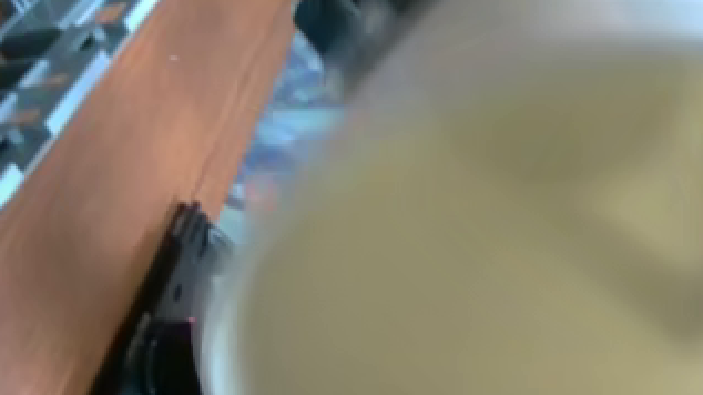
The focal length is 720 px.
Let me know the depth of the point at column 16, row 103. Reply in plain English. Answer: The depth is 37 cm.
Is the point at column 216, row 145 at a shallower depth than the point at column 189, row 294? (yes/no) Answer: no
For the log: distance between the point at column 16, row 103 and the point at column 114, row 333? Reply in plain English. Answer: roughly 22 cm
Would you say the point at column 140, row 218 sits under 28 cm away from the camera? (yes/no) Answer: no
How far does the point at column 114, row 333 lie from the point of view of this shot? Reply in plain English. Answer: It's 54 cm away.
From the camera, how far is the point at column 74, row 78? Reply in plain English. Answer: Maybe 37 cm.
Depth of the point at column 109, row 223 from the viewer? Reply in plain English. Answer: That's 54 cm.
